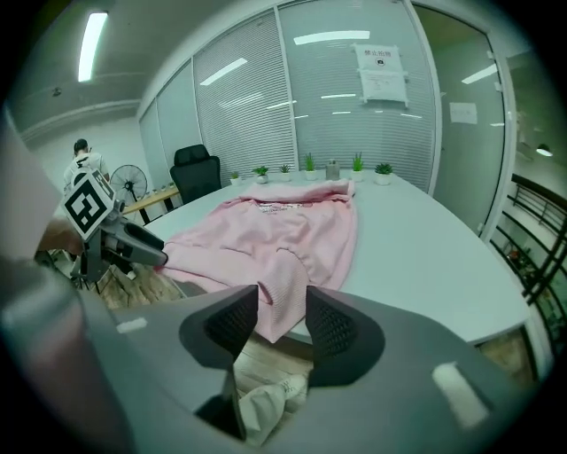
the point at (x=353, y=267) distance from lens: 6 in
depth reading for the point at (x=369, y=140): 31 in
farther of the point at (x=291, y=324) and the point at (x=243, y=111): the point at (x=243, y=111)
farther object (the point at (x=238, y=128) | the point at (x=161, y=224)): the point at (x=238, y=128)
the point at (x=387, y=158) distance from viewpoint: 31 in
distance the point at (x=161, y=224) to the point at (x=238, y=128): 45 in
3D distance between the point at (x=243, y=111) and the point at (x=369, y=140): 43 in
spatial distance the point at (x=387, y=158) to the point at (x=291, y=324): 45 in
